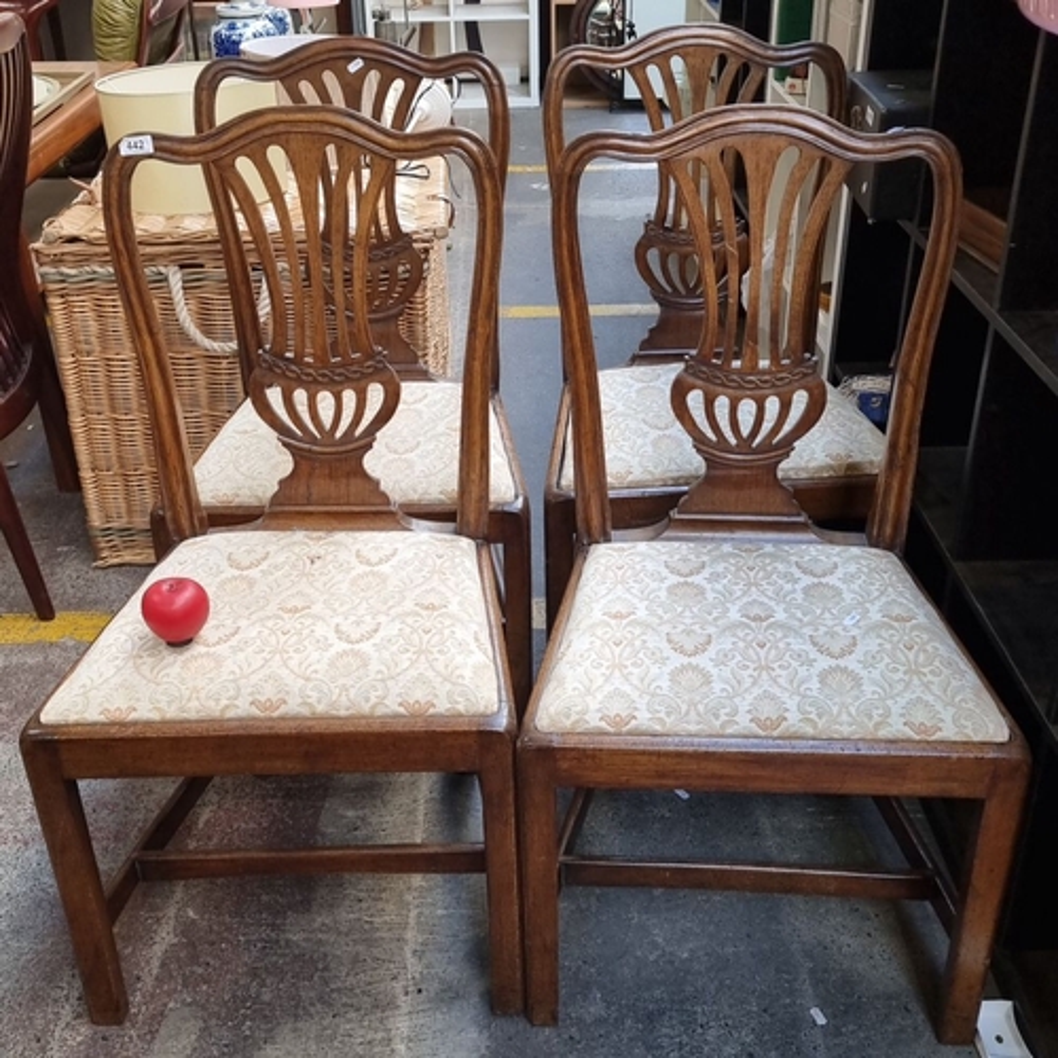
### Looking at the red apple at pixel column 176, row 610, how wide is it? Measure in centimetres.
8

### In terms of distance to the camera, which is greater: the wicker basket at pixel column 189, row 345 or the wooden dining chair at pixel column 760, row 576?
wicker basket

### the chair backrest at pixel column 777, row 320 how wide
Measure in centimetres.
50

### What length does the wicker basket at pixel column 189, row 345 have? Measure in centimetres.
66

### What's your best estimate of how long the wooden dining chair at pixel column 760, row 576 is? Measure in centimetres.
97

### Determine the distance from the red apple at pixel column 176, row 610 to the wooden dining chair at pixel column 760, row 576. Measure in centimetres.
67

